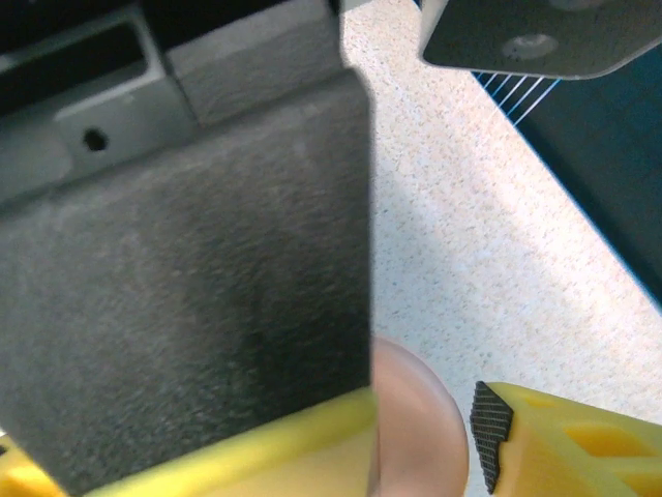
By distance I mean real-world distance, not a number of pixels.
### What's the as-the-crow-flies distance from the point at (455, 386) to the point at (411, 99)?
34.9 cm

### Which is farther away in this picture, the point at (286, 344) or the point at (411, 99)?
the point at (411, 99)

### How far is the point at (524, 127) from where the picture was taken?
56.8 cm

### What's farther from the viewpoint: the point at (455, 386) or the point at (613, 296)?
the point at (613, 296)

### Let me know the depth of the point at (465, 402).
34.6 cm

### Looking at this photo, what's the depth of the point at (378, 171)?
43.7 cm

